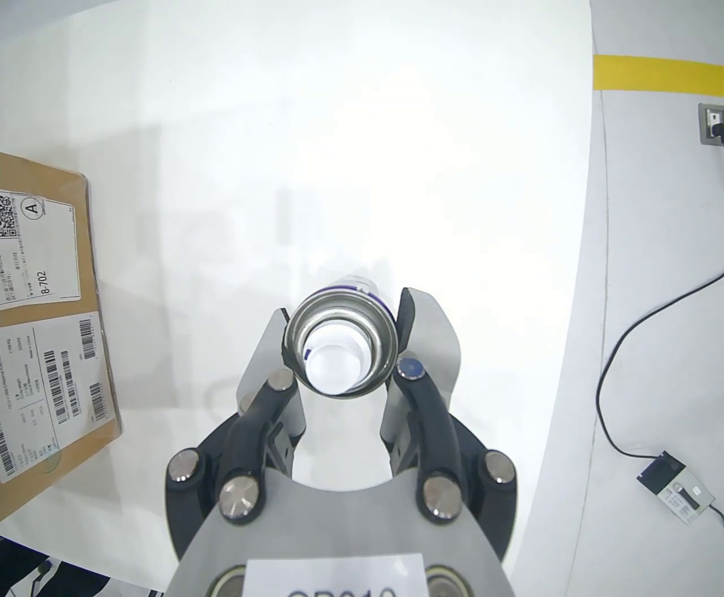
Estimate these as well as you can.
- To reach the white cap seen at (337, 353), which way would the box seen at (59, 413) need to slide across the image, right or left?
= right
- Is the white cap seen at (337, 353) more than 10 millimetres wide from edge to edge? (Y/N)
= Y
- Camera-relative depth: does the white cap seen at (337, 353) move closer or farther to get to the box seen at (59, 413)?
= farther
